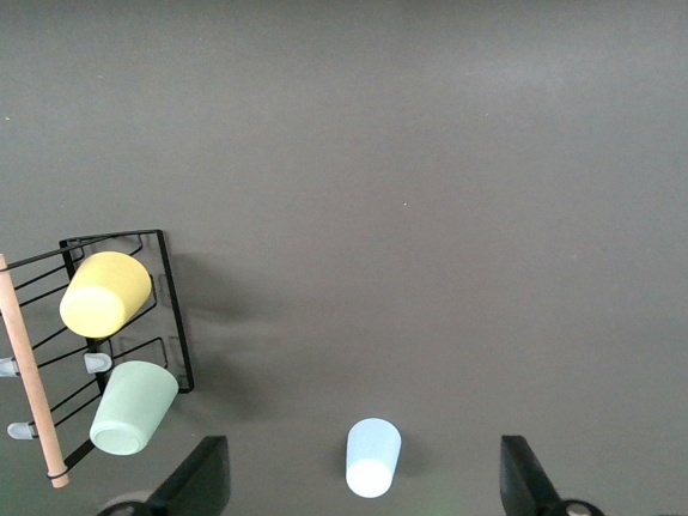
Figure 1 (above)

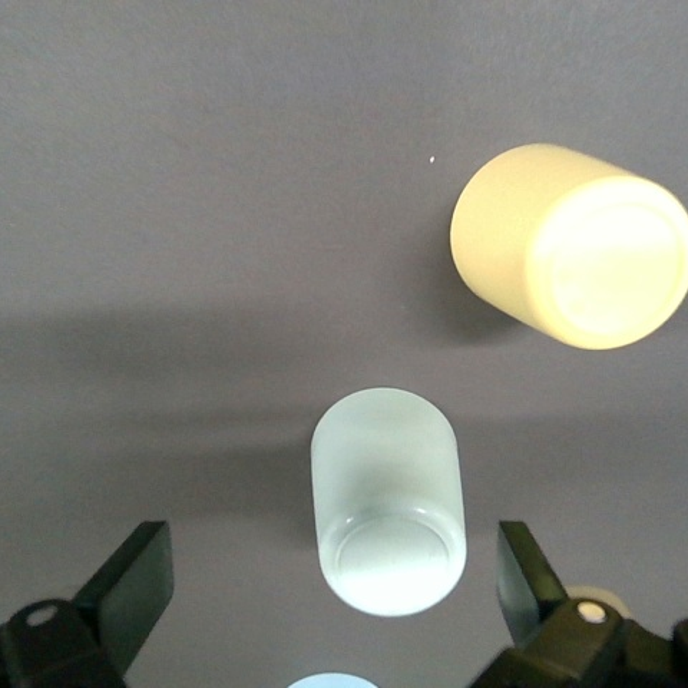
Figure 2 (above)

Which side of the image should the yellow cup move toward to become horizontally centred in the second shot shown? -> left
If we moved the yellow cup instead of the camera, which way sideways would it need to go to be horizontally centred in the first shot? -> right
